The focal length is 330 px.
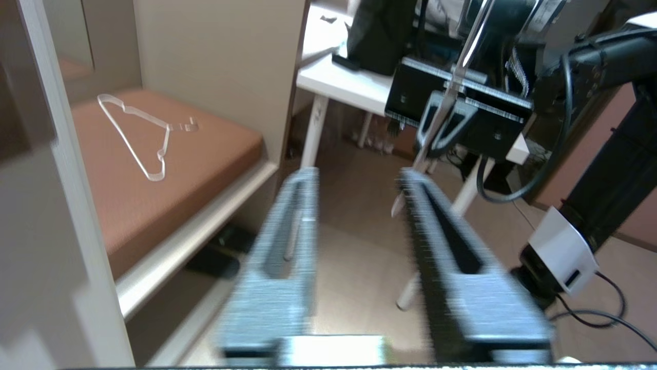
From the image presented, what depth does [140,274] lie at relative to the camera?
0.64m

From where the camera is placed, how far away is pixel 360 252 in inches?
54.77

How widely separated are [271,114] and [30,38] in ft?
2.49

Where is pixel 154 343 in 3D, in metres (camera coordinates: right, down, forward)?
(-0.470, 0.409, 0.891)

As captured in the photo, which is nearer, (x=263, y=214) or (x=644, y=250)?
(x=263, y=214)

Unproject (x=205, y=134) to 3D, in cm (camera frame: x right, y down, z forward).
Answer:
(-33.6, -15.6, 90.7)

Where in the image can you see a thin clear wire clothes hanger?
(146, 135)

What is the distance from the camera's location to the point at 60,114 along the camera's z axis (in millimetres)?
244

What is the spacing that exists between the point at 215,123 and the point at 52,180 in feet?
2.46

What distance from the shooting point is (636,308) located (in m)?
1.59

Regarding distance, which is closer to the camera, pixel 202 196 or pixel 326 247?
pixel 202 196

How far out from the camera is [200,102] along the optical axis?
3.295 feet

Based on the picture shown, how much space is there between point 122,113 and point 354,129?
1.37 metres

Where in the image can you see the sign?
(446,108)

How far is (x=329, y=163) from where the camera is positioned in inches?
73.44

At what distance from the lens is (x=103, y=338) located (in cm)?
38.8

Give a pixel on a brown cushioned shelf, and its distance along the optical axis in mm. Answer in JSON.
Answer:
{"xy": [205, 154], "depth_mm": 835}

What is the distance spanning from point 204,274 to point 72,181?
0.88 m

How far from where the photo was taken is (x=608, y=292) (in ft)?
5.40

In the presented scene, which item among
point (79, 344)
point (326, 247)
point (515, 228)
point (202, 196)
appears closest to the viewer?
point (79, 344)
